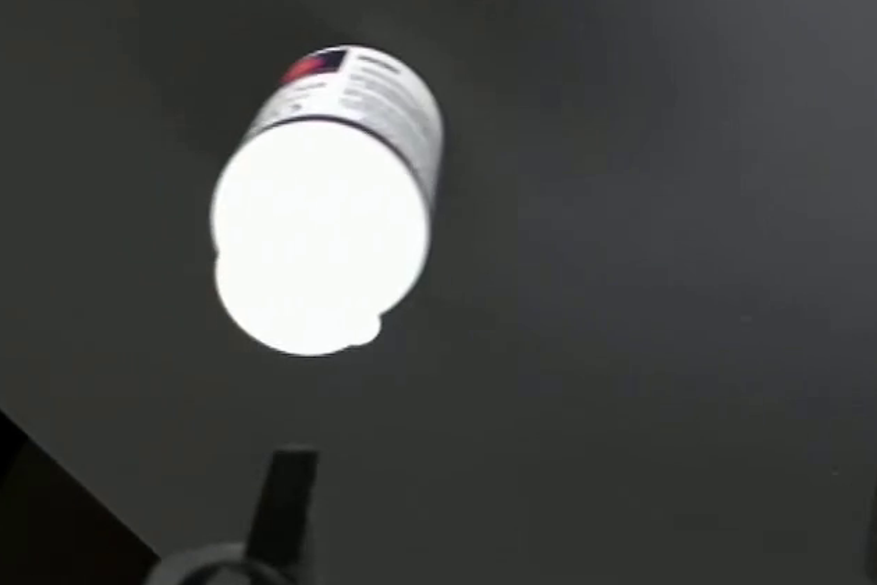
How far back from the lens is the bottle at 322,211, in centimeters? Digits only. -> 24.8
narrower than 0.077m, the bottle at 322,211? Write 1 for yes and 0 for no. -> 1
